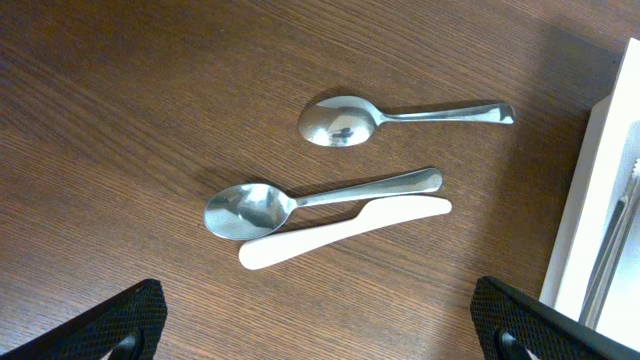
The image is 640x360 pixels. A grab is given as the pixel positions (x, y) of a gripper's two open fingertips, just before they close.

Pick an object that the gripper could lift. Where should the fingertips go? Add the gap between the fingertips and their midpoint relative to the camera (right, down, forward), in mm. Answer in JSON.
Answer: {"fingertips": [[251, 171], [257, 251]], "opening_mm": 62, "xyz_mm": [-52, 23, 252]}

